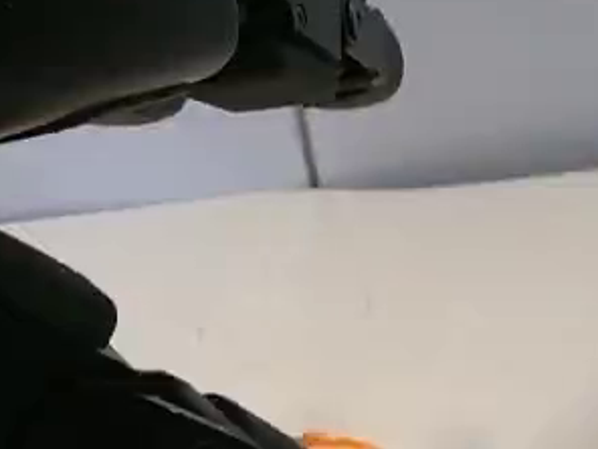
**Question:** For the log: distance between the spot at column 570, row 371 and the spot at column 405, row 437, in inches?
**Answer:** I'd say 3.0 in.

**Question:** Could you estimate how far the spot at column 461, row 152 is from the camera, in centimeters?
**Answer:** About 54.6 cm.

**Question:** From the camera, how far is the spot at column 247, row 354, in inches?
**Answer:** It's 15.3 in away.

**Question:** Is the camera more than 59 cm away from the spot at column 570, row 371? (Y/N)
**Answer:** N.

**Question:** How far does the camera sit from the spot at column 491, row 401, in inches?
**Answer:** 12.6 in.

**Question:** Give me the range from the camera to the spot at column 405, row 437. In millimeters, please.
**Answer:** Roughly 307 mm.

